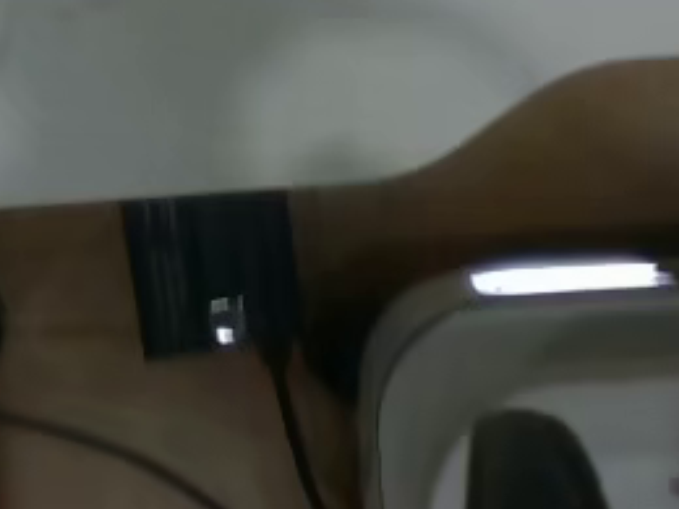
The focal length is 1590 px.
Q1. Is the surface at (677,9) or is the surface at (581,186) the farther one from the camera?
A1. the surface at (581,186)

Q2. Give me the range from the camera to the surface at (667,160).
A2. 97.0 centimetres

Q3. Let me know the depth of the surface at (92,37).
A3. 37.0 centimetres

Q4. how far between the surface at (63,168) and the surface at (92,37)
A4. 3.2 centimetres

Q5. Where along the depth axis is the surface at (92,165), counting from the camera?
A5. 37.5 centimetres

Q6. I want to know how far the surface at (63,168) is from the camera.
A6. 37.5 centimetres

